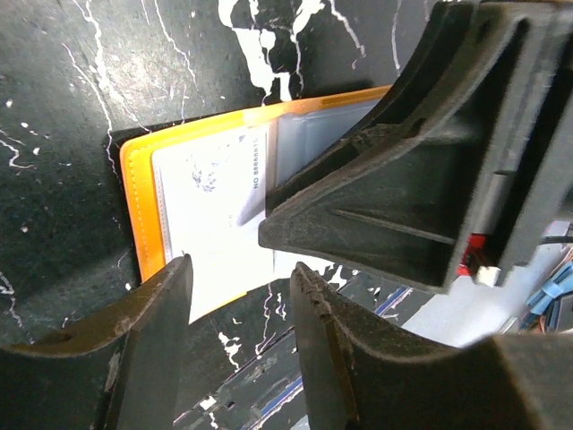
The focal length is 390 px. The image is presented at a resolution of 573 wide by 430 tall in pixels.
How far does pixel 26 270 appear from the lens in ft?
0.442

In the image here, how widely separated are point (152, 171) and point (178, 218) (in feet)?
0.084

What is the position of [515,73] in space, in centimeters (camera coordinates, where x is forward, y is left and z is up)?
(12.1, -6.7, 4.2)

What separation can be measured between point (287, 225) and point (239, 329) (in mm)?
99

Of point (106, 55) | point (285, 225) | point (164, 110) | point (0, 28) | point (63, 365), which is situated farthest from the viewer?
point (285, 225)

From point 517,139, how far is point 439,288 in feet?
0.200

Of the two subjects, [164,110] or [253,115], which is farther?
[253,115]

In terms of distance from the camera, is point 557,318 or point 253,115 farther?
point 557,318

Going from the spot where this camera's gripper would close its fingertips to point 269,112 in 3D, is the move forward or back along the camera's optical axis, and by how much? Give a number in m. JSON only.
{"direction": "forward", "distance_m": 0.026}

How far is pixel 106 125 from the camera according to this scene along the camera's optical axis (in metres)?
0.134

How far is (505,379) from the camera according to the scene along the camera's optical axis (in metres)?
0.033

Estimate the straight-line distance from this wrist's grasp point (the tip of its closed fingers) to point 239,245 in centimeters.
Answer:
4.8

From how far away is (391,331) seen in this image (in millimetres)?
82

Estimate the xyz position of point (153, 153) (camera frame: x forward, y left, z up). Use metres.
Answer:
(0.144, 0.051, 0.023)

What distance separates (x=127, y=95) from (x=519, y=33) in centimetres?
12.5

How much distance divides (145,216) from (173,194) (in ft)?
0.047

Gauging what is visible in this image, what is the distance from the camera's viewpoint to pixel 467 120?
0.136m

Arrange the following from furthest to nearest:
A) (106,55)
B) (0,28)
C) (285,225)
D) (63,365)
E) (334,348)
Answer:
(285,225) → (106,55) → (0,28) → (334,348) → (63,365)

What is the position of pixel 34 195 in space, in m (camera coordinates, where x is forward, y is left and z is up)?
(0.126, 0.088, 0.007)

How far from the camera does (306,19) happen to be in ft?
0.563

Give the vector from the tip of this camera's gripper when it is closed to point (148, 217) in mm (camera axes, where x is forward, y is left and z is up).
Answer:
(5, 38, 18)

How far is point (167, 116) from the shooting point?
147 millimetres

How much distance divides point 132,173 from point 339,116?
106 mm

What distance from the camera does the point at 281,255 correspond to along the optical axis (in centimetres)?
22.1

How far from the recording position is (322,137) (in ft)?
0.641

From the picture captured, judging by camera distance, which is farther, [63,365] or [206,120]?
[206,120]

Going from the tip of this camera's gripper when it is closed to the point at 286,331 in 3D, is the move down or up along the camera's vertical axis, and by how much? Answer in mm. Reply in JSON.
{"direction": "down", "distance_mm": 62}
